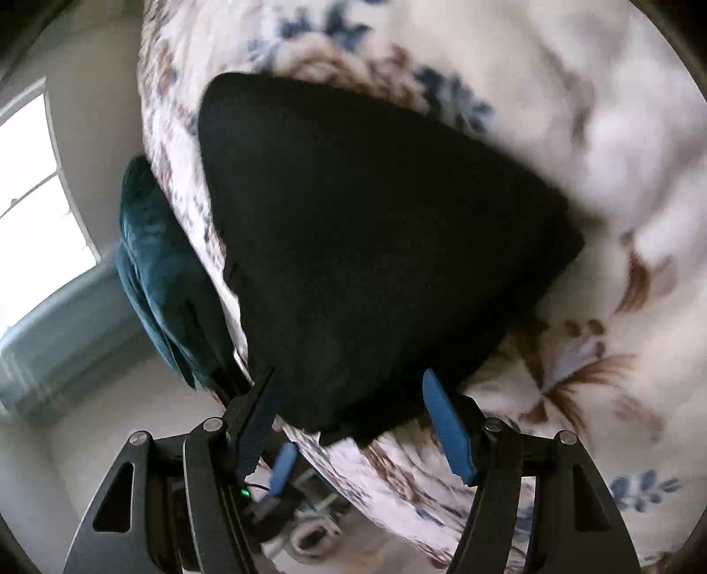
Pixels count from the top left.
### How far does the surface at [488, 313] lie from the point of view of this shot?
The distance between the lens and the surface at [488, 313] is 4.8 inches.

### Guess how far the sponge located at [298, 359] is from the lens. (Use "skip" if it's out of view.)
skip

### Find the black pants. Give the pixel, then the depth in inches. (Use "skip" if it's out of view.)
[376, 247], 5.8 inches

